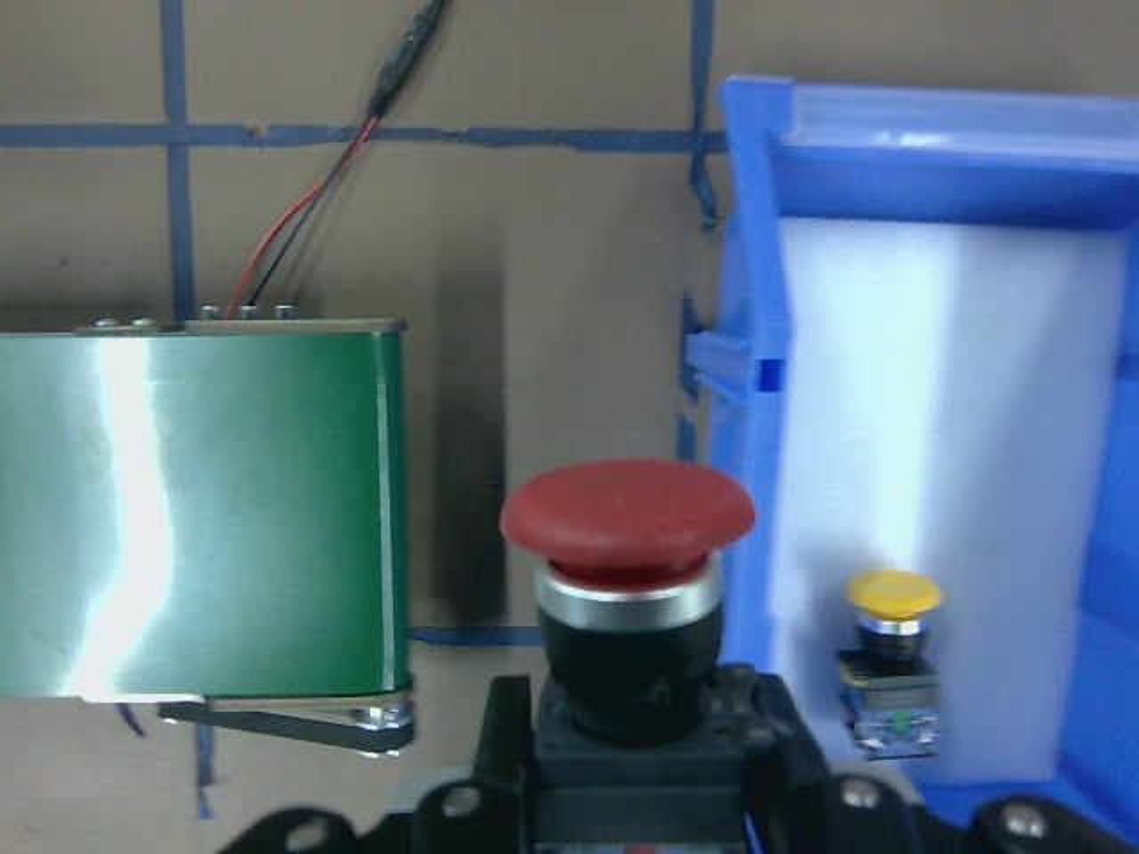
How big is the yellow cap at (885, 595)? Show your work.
Real size ≈ 3.8 cm
Endpoints: (848, 595), (940, 595)
Apparent size = 940 − 848 = 92 px
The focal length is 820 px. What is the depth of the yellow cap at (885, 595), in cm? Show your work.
Distance = focal length × real size ÷ apparent size = 820 × 3.8 ÷ 92 = 33.9 cm
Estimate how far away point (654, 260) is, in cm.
38.5
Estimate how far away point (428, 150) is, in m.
0.38
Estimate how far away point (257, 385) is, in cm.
32.2
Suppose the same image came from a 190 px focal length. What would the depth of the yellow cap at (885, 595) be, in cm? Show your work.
Distance = focal length × real size ÷ apparent size = 190 × 3.8 ÷ 92 = 7.8 cm
